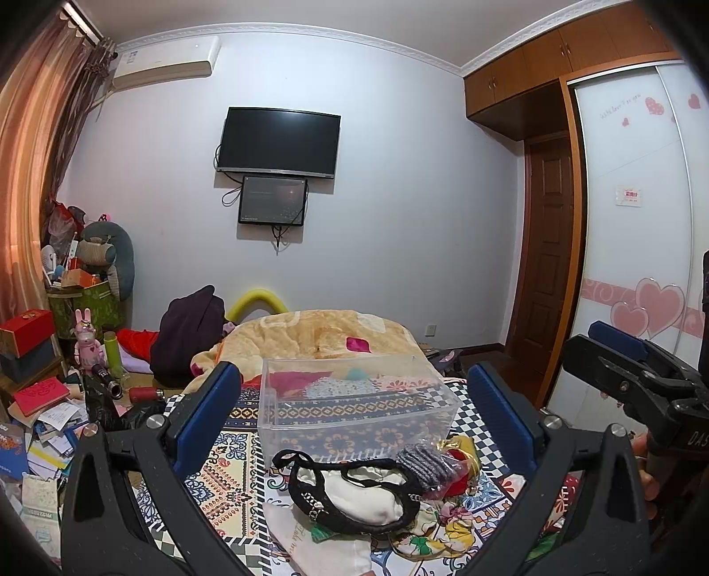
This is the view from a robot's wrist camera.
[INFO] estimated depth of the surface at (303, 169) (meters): 1.51
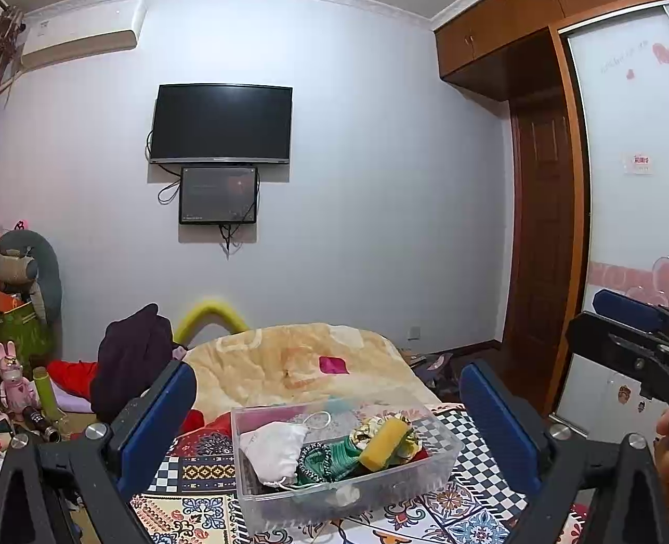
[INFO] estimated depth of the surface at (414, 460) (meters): 0.31
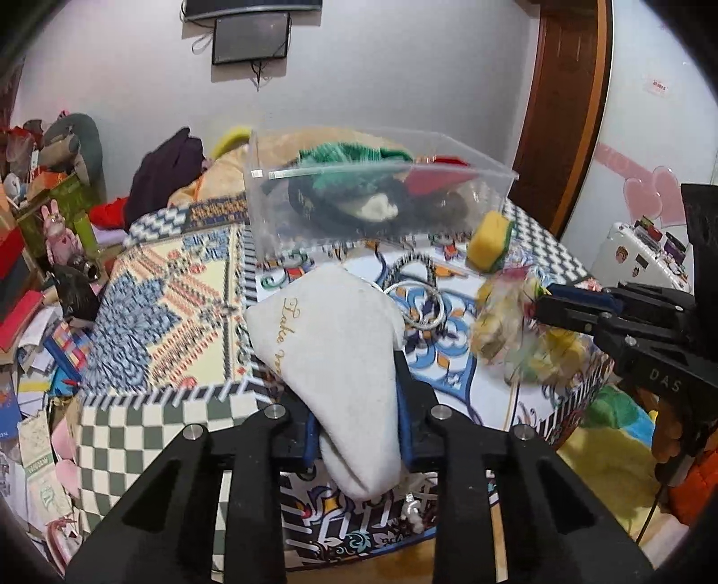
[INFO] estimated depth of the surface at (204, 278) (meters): 0.19
